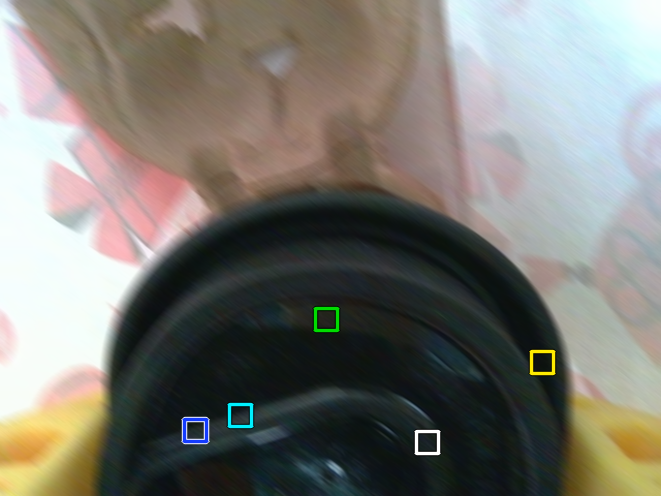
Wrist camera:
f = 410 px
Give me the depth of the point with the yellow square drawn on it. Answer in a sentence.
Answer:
Relative to the camera, the point with the yellow square drawn on it sits at a depth of 7.7 centimetres.
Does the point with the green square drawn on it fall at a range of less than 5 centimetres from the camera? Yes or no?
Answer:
no
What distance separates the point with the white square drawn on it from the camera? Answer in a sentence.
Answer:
The camera's distance to the point with the white square drawn on it comes out to 6.8 centimetres.
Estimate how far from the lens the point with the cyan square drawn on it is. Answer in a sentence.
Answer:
From the lens, the point with the cyan square drawn on it is about 6.9 centimetres away.
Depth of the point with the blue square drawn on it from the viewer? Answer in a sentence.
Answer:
The estimated depth of the point with the blue square drawn on it from the camera is 7.0 centimetres.
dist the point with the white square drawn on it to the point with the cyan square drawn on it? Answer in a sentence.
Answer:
The Euclidean distance from the point with the white square drawn on it to the point with the cyan square drawn on it measures 3.2 centimetres.
